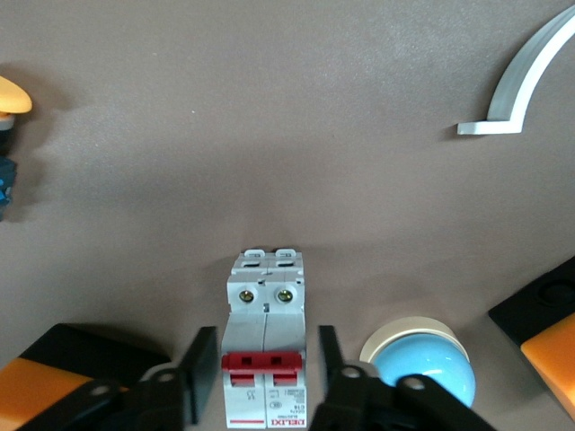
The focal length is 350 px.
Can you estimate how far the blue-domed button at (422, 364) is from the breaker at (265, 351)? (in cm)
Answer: About 9.2 centimeters.
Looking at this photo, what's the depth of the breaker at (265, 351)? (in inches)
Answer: That's 5.6 inches.
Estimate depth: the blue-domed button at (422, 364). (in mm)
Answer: Somewhere near 182 millimeters.
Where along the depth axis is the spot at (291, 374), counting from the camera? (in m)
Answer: I'd say 0.142 meters.
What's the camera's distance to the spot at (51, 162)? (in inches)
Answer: 7.2 inches.
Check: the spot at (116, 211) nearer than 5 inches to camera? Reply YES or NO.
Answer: NO.
